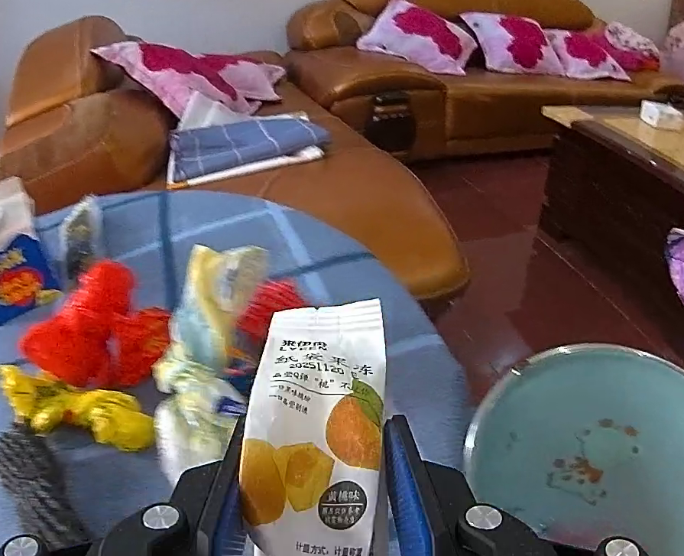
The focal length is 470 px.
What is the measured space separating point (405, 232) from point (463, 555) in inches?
32.92

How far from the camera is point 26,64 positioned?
3.672ft

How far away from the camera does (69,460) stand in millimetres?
229

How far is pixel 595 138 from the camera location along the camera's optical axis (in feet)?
3.86

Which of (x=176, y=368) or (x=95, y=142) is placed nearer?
(x=176, y=368)

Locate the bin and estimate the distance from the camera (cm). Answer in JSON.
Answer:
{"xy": [611, 415], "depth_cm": 31.7}

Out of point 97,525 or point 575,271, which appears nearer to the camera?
point 97,525

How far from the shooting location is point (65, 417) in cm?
22.9

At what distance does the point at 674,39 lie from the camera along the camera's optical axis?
8.631 feet

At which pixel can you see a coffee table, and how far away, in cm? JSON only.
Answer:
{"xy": [679, 170], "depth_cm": 97.9}

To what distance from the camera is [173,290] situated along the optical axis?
35.3 centimetres

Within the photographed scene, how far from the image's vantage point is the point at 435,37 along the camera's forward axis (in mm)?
1943

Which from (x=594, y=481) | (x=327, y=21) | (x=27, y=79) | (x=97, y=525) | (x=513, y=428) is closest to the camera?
(x=97, y=525)

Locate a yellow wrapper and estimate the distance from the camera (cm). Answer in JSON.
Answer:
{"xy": [83, 415], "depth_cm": 22.6}

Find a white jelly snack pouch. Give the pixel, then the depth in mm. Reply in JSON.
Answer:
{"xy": [316, 423], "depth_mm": 104}

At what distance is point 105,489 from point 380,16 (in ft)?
7.51

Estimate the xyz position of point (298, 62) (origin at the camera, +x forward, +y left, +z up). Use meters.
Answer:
(2.060, 0.195, 1.020)

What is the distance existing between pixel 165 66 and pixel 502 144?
1.43 m

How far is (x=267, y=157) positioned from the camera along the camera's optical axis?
3.513 feet

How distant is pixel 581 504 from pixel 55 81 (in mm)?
1472

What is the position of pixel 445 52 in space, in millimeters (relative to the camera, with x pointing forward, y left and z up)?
(1937, -476, 1027)
